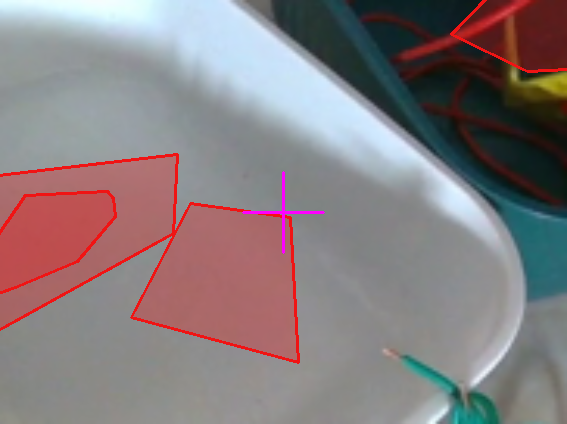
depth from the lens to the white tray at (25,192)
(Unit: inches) 12.2 in
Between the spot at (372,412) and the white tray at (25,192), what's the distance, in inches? 6.1 in
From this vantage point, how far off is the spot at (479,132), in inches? 14.5 in
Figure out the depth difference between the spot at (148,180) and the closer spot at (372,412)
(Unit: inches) 2.4 in
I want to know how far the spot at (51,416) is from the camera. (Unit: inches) 9.8 in
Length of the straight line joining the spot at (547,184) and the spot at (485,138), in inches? 1.5 in
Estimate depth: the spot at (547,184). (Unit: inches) 13.8 in
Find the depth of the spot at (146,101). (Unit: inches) 13.7 in
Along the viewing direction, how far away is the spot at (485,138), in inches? 14.5 in
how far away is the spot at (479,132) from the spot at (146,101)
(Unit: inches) 5.9 in
